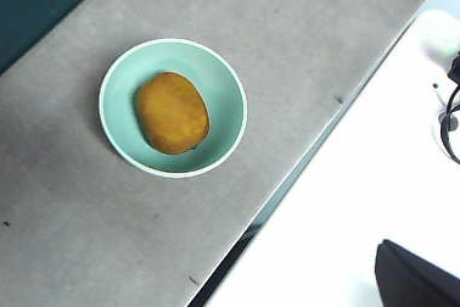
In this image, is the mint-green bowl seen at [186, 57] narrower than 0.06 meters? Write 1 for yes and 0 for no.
0

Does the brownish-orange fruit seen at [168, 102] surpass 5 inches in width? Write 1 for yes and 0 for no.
0

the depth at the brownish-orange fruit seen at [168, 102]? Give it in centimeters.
45.5 centimeters

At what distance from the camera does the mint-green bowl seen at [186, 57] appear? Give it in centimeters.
47.4 centimeters

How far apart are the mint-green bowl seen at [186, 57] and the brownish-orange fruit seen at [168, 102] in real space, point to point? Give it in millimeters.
47 millimeters

